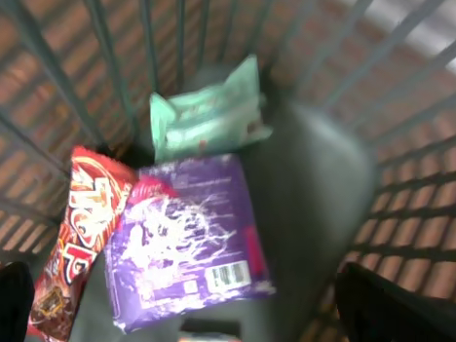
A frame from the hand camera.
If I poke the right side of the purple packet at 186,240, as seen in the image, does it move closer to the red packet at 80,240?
yes
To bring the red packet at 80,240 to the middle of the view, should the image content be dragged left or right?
right
